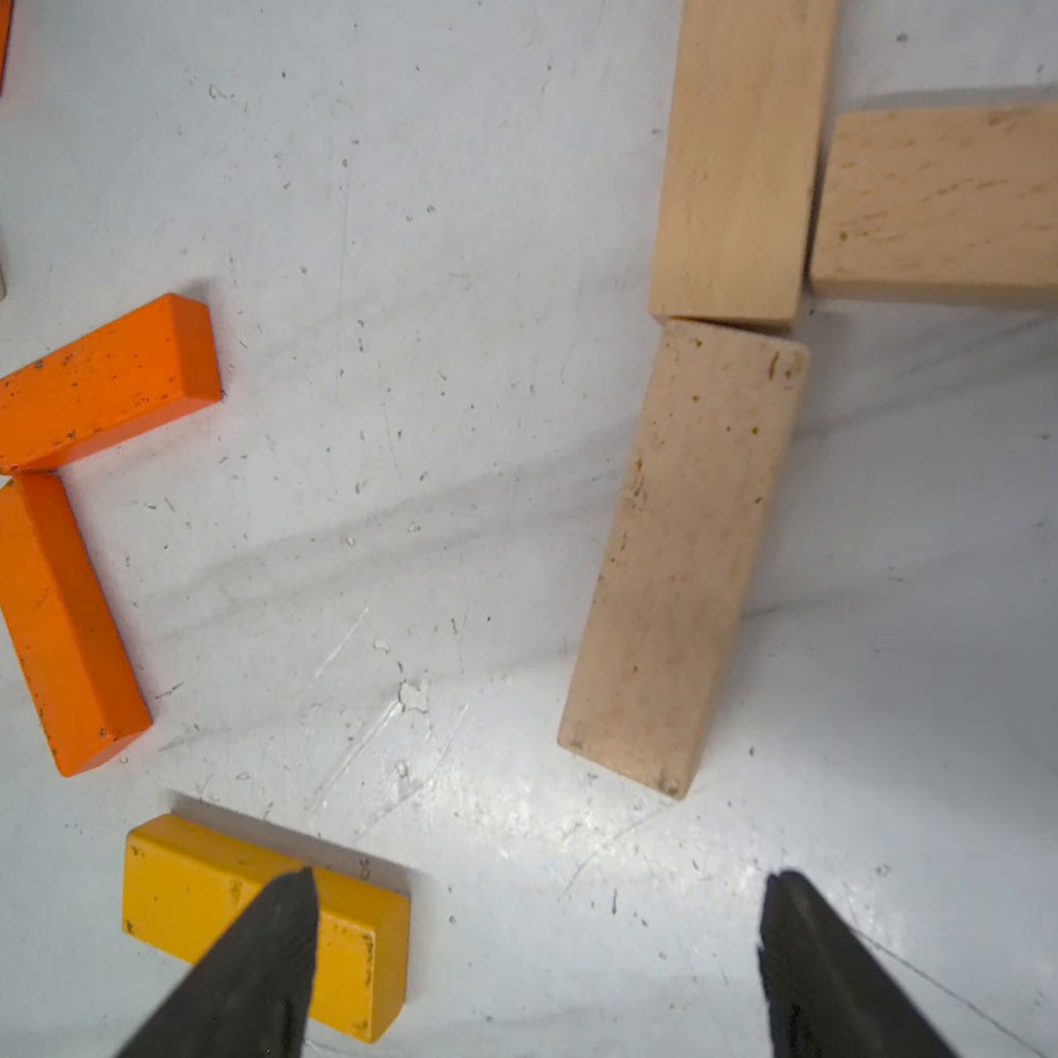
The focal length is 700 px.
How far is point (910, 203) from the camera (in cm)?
12.7
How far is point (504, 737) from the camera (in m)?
0.175
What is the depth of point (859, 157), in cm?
13.0
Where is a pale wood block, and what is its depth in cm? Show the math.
Position in the image: (728, 382)
Endpoints: (624, 775), (742, 330)
Apparent size = sqrt((742 - 624)**2 + (775 - 330)**2) = 460 px
Actual size ~ 8.8 cm
Distance from the camera = focal length * actual size / apparent size = 700 * 8.8 / 460 = 13.4 cm
